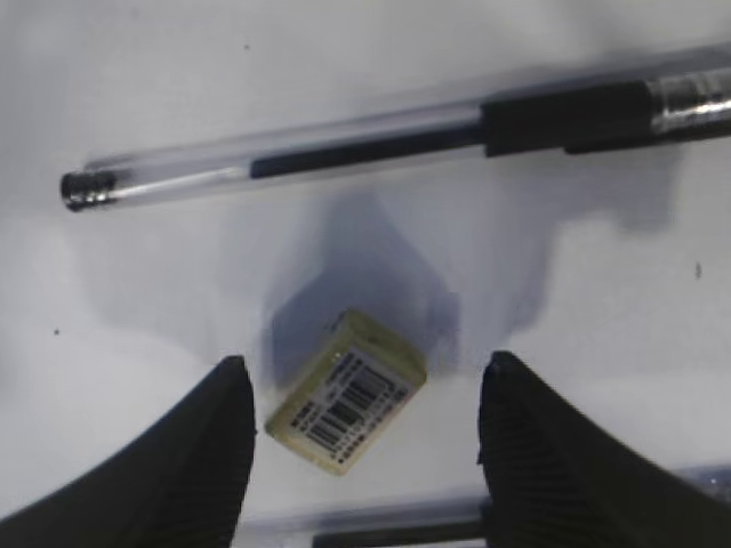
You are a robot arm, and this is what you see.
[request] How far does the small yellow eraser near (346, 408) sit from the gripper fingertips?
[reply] 0.9 cm.
